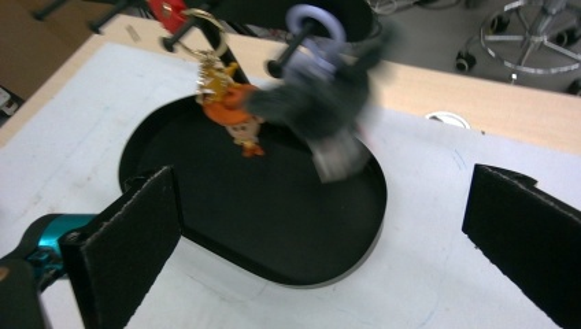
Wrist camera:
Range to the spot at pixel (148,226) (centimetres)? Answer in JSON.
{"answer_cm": 7.4}
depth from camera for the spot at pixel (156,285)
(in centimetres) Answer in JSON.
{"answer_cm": 28.6}
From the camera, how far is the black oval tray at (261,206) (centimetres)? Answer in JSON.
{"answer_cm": 30.1}
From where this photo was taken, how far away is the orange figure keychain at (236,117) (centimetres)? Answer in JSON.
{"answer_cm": 19.7}
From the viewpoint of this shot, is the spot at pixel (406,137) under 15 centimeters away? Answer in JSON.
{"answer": false}
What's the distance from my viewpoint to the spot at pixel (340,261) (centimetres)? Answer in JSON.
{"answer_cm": 25.9}
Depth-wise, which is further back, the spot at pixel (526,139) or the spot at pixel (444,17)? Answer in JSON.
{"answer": "spot at pixel (444,17)"}
